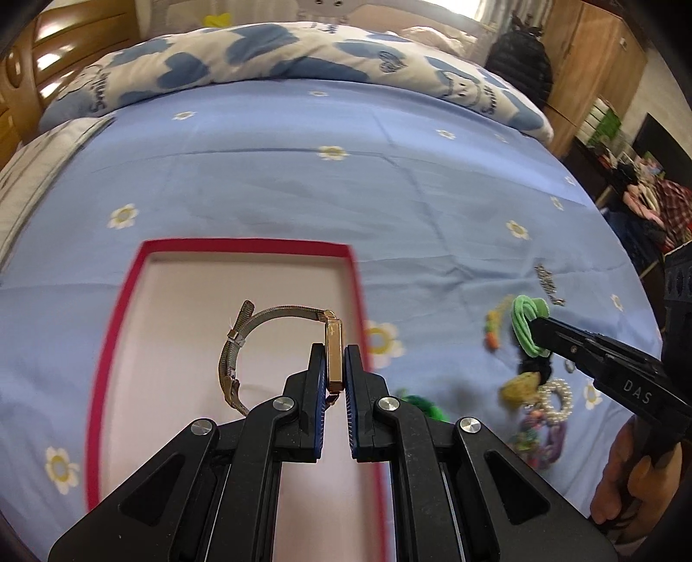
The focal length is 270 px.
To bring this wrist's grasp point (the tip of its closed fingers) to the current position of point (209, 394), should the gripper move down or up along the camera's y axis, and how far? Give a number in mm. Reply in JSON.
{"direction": "down", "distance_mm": 50}

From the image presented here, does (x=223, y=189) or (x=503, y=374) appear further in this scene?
(x=223, y=189)

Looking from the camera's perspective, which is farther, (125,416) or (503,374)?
(503,374)

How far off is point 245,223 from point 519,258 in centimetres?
38.1

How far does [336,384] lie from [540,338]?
0.149 metres

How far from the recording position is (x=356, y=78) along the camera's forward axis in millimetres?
594

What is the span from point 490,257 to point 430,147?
0.281 meters

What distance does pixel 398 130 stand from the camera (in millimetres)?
477

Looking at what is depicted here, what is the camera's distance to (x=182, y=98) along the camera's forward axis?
18.69 inches

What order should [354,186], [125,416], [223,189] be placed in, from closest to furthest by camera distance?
[125,416] → [223,189] → [354,186]

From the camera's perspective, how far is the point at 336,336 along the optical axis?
0.378 ft

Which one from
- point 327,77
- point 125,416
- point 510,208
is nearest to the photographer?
point 125,416

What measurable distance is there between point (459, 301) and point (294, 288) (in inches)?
6.85

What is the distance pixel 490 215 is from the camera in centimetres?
37.0

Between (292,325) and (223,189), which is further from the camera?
(223,189)

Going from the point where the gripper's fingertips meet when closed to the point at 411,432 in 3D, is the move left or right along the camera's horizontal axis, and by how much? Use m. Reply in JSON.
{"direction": "right", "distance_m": 0.022}

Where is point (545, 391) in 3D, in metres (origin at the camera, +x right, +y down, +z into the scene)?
(0.230, 0.117, 0.204)

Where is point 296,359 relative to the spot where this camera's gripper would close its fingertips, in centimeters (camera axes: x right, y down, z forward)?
(-3.0, 2.6, 7.7)

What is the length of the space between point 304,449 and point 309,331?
0.517 ft

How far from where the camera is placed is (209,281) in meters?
0.234

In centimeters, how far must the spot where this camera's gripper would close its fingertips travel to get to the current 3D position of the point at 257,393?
9.4

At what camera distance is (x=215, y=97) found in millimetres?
483

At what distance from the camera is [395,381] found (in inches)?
8.15

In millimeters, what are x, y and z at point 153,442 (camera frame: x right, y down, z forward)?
(-138, 121, 142)

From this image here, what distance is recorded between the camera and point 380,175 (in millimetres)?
366

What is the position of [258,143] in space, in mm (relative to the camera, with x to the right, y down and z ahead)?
(-120, -225, 373)

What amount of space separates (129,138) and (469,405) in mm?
692
